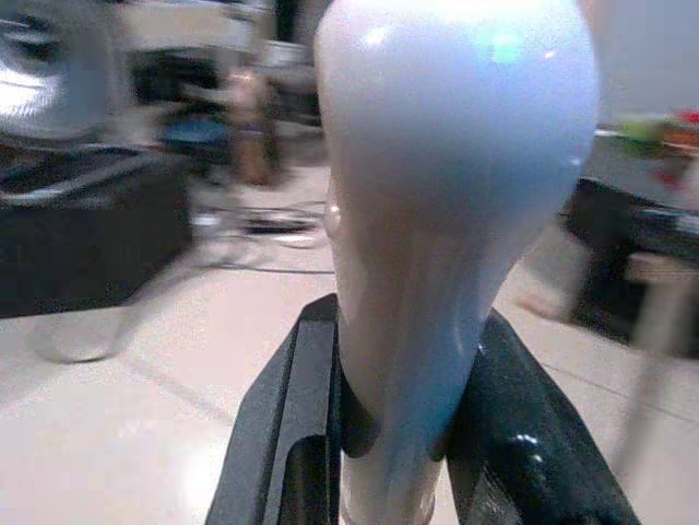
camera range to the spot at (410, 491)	8.0 cm.
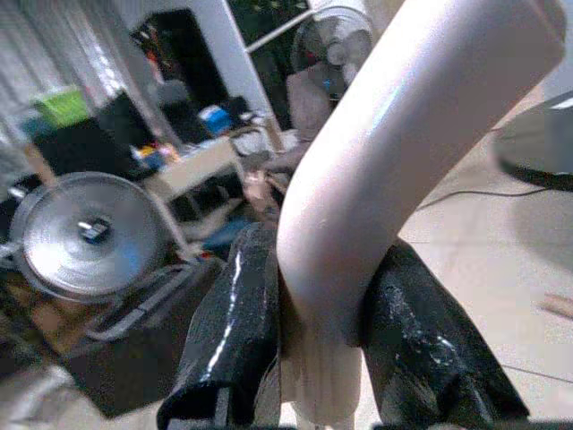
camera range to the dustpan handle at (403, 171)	6.1 cm.
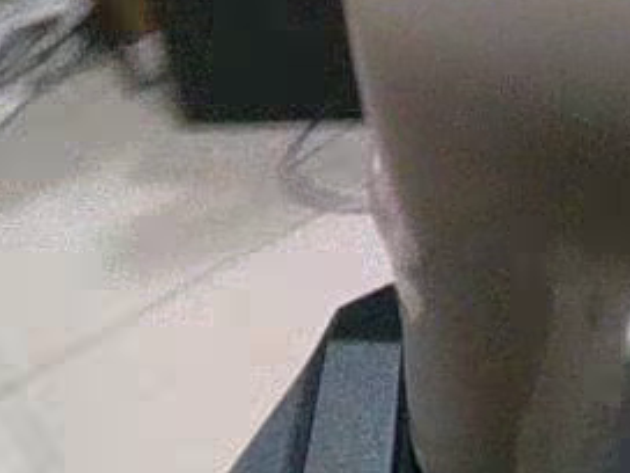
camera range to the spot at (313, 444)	6.6 cm.
